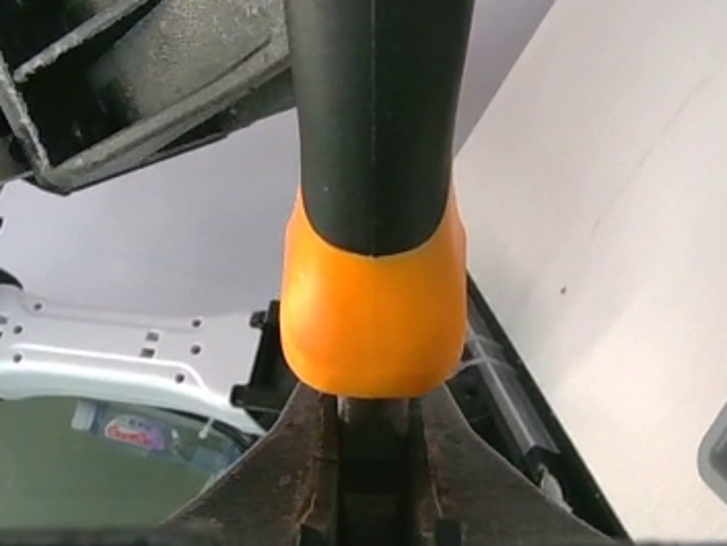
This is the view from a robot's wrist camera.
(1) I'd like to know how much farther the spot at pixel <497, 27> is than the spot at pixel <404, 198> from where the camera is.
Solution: 0.625 m.
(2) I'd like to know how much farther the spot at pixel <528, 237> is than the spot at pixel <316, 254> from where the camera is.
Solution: 0.461 m.
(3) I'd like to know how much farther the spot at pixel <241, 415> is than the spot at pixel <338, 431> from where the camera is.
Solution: 0.344 m.
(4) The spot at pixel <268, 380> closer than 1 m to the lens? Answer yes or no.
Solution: Yes.
